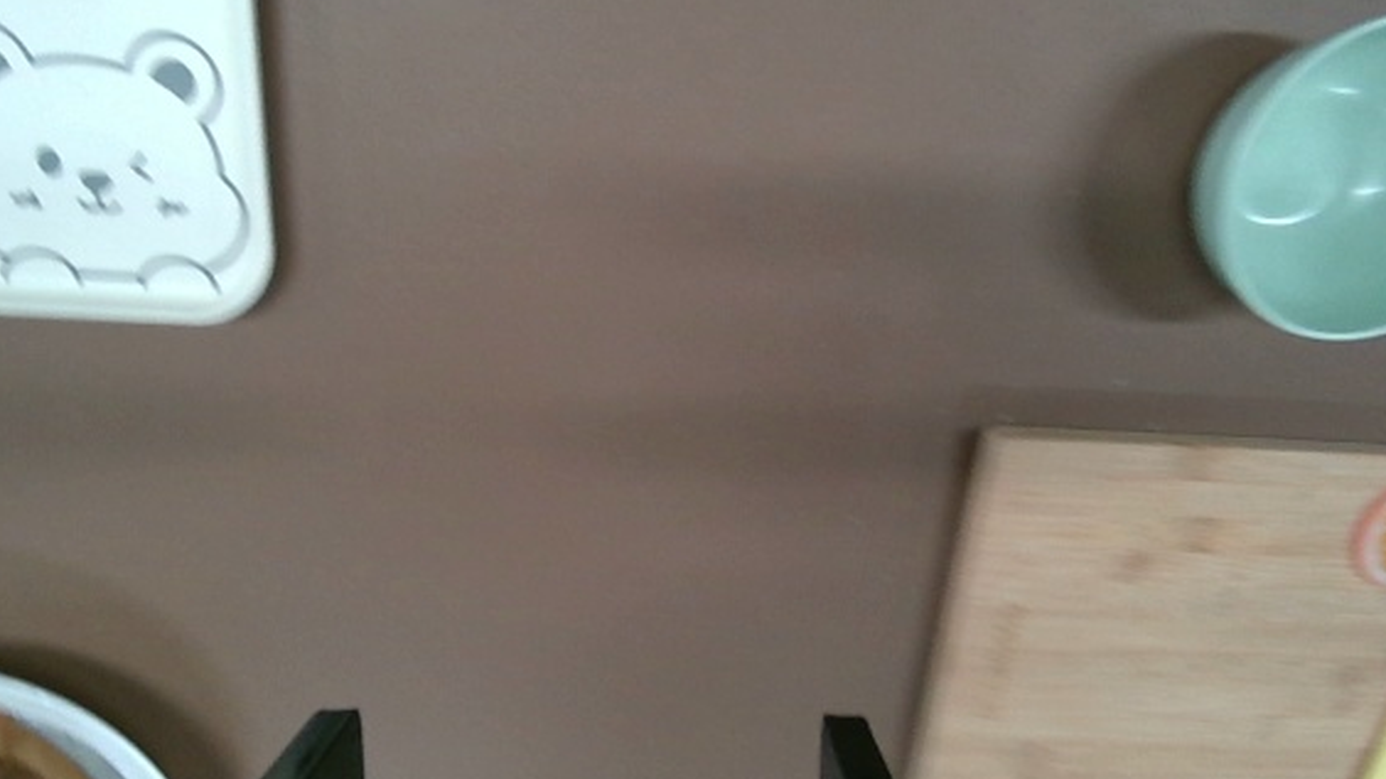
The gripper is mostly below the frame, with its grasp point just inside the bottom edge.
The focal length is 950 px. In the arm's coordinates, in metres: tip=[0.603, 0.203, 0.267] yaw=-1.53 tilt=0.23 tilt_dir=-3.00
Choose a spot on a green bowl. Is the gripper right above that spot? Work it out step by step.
Green bowl: pixel (1320, 168)
Where the gripper would land: (615, 334)
Offset right in the image ~ 0.292 m
Offset up in the image ~ 0.070 m
Image right, in the arm's axes = (cos(yaw), sin(yaw)) = (cos(-1.53), sin(-1.53)) = (0.041, -0.999)
Image up, in the arm's axes = (-sin(yaw), cos(yaw)) = (0.999, 0.041)
Move = offset right * image right + offset up * image up = 0.292 * (0.041, -0.999) + 0.070 * (0.999, 0.041) = (0.082, -0.289) m
Goal = tip + move = (0.603, 0.203) + (0.082, -0.289) = (0.685, -0.086) m
Length of the move = sqrt(0.082**2 + (-0.289)**2) = 0.300 m
Lined up (within 0.02 m)? 0.300 >= 0.02, so no
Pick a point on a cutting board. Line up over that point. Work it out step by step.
Cutting board: pixel (1166, 667)
Where the gripper would land: (615, 334)
Offset right in the image ~ 0.272 m
Offset up in the image ~ -0.174 m
Image right, in the arm's axes = (cos(yaw), sin(yaw)) = (cos(-1.53), sin(-1.53)) = (0.041, -0.999)
Image up, in the arm's axes = (-sin(yaw), cos(yaw)) = (0.999, 0.041)
Move = offset right * image right + offset up * image up = 0.272 * (0.041, -0.999) + (-0.174) * (0.999, 0.041) = (-0.163, -0.279) m
Goal = tip + move = (0.603, 0.203) + (-0.163, -0.279) = (0.440, -0.076) m
Length of the move = sqrt((-0.163)**2 + (-0.279)**2) = 0.323 m
Lined up to begin with (within 0.02 m)? 0.323 >= 0.02, so no
